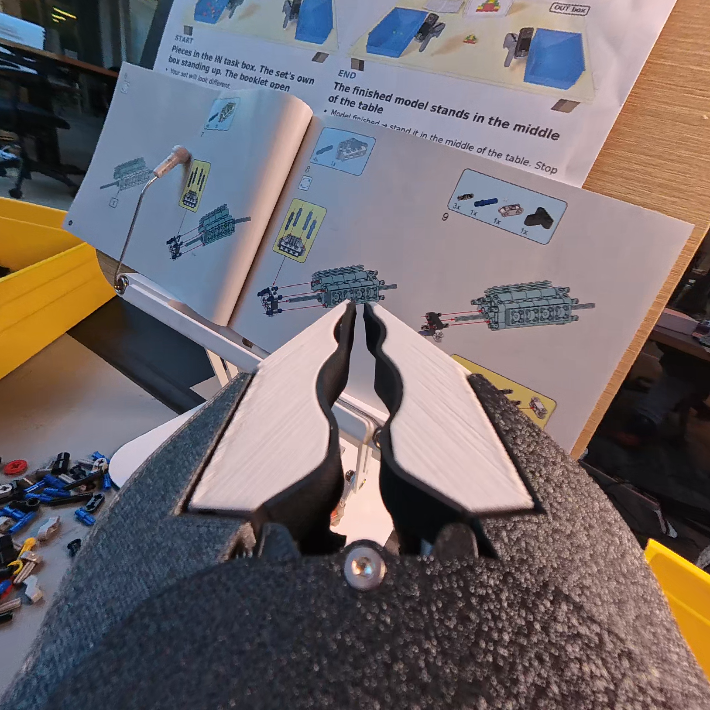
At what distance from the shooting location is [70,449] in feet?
0.995

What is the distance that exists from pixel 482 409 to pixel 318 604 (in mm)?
55

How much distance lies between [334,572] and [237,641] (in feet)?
0.047

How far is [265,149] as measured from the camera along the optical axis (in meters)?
0.185

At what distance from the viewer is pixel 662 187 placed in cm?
13.7

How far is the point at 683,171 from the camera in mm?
134

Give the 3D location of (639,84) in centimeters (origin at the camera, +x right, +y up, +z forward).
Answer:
(11.9, 11.3, 13.9)

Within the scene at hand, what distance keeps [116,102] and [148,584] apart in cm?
32.3

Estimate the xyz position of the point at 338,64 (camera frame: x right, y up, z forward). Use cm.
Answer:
(-0.8, 15.9, 18.6)

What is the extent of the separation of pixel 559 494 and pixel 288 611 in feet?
0.168

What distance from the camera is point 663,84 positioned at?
13.6 cm

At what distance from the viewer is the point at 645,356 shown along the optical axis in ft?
6.540

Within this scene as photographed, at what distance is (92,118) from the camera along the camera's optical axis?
4.550 meters

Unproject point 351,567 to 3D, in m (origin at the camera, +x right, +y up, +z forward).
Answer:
(0.000, -0.031, 0.053)

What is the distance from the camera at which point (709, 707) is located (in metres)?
0.043

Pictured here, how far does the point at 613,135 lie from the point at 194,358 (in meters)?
0.440

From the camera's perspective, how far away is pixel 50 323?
0.390 m

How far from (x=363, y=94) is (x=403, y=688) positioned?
22.5 cm
